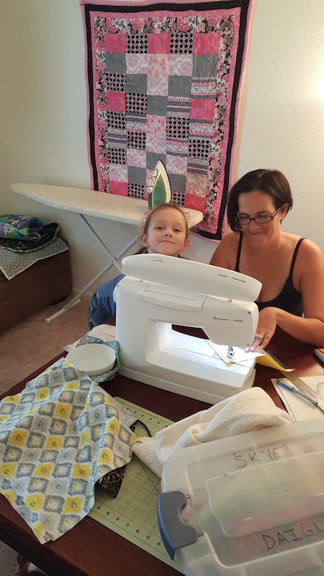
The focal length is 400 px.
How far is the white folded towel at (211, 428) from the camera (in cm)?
76.1
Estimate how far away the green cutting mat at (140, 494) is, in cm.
74.3
